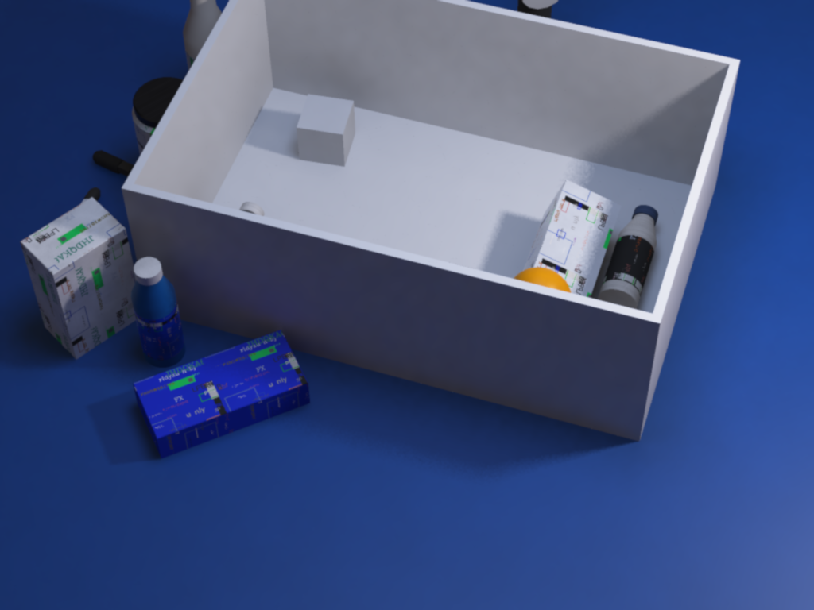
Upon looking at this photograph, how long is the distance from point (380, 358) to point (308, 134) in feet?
1.12

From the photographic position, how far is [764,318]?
2.04 meters

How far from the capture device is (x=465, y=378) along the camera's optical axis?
1954 mm

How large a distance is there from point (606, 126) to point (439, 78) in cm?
21.6

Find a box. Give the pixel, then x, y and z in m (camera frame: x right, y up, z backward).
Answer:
(82, 276), at (-0.362, 0.031, -1.928)

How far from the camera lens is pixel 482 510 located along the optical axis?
1887 millimetres

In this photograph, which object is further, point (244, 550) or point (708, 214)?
point (708, 214)

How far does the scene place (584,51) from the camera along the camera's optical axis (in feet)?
6.72

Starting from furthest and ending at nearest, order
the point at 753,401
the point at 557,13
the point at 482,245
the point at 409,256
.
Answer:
the point at 557,13, the point at 482,245, the point at 753,401, the point at 409,256

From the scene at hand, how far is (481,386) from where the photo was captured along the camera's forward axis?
1956mm

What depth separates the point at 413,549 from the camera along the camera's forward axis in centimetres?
185.8

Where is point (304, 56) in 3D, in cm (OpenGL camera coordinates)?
(-13.1, 31.8, -221.4)

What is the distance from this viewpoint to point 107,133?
7.337 ft

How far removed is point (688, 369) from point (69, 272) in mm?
711

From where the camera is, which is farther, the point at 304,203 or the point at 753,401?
the point at 304,203

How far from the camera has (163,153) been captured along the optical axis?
195.2cm

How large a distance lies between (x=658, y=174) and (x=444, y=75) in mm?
295

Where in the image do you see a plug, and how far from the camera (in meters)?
(112, 163), 2.182 meters

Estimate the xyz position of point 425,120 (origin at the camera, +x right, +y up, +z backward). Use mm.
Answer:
(24, 239, -2233)
